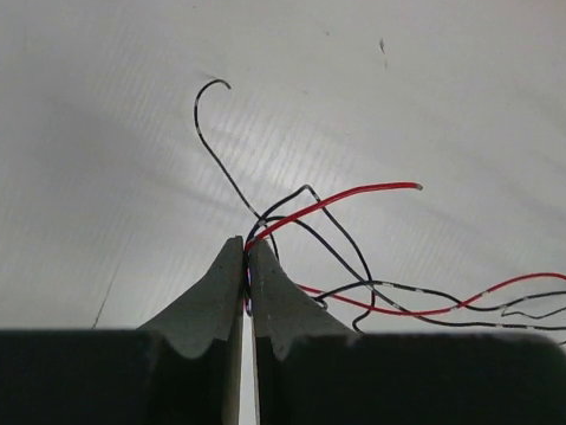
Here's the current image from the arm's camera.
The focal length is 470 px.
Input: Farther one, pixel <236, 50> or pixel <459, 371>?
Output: pixel <236, 50>
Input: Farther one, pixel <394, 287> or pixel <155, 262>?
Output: pixel <394, 287>
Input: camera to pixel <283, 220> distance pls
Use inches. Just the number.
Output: 10.6
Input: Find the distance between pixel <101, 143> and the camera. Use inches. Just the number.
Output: 9.2
